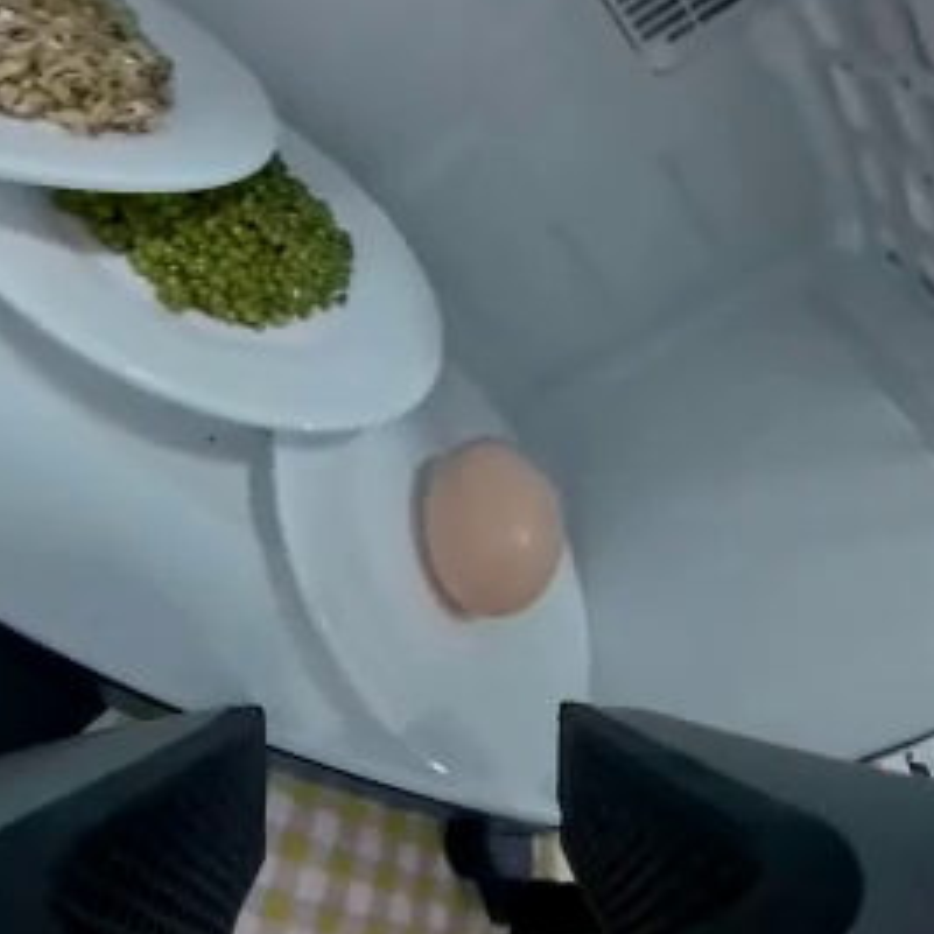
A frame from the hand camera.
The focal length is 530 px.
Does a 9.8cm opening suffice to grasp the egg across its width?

yes

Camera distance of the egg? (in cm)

The egg sits about 15cm away.

